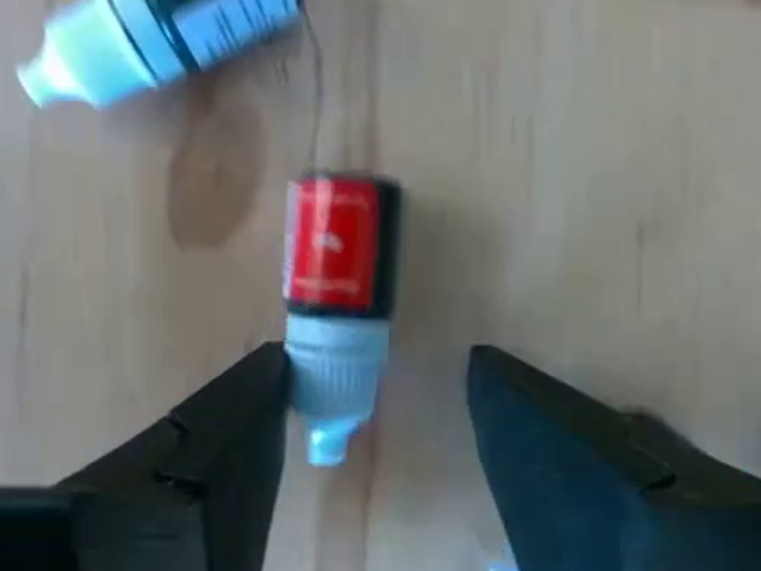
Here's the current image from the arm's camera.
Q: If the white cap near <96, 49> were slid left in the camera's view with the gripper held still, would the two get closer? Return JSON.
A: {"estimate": "no"}
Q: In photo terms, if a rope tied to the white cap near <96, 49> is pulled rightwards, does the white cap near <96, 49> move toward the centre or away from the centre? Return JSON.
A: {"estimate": "toward the centre"}
